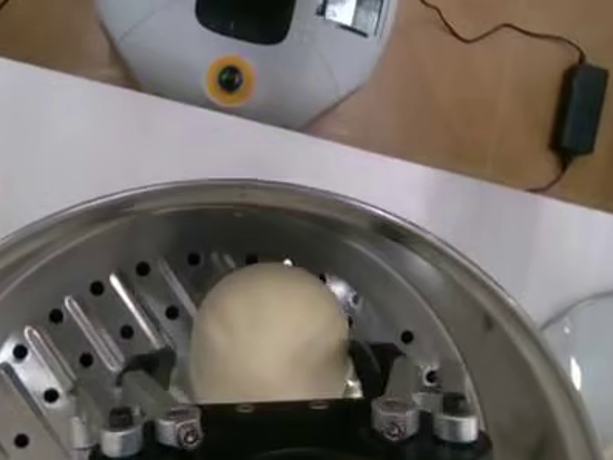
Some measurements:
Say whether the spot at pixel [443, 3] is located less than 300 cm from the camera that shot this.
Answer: Yes
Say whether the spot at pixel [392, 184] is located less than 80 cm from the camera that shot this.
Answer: Yes
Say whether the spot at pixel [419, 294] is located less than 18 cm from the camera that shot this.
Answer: No
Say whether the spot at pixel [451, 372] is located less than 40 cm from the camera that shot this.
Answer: Yes
